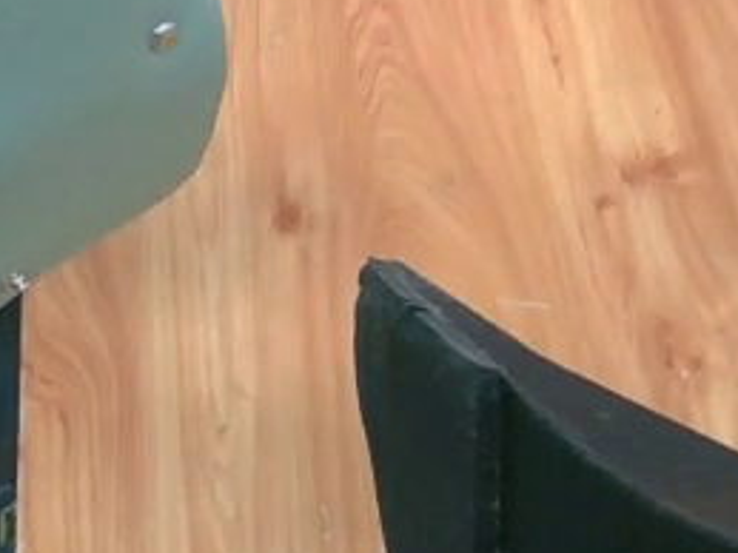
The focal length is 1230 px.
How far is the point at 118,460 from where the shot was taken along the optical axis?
0.48 meters

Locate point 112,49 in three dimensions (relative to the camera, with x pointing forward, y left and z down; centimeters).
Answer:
(20.4, 4.3, -3.9)

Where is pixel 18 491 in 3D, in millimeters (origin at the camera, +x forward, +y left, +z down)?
(468, 135, 83)

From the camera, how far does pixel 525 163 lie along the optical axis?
0.58 m

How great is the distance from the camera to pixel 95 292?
0.51 meters

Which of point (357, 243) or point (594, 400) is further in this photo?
point (357, 243)

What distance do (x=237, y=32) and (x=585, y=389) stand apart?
48.8 cm

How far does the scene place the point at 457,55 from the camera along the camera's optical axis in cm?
59.5

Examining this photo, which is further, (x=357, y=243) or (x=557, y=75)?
(x=557, y=75)

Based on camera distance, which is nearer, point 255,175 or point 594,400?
point 594,400

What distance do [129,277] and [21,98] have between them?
325 mm

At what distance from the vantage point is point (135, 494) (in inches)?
18.79

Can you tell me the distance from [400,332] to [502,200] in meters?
0.44

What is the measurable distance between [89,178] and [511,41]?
1.332 feet

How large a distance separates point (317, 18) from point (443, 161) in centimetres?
9.3

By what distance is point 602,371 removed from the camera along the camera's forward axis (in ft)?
1.78

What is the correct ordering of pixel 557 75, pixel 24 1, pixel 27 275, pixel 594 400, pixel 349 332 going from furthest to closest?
1. pixel 557 75
2. pixel 349 332
3. pixel 27 275
4. pixel 24 1
5. pixel 594 400

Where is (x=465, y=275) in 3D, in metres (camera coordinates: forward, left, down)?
(0.546, -0.038, -0.002)

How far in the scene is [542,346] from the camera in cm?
54.0

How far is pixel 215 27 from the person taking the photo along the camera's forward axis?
22.7cm

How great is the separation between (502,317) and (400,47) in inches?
5.49

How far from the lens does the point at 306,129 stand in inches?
22.08

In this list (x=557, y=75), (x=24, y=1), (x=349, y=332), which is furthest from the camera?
(x=557, y=75)
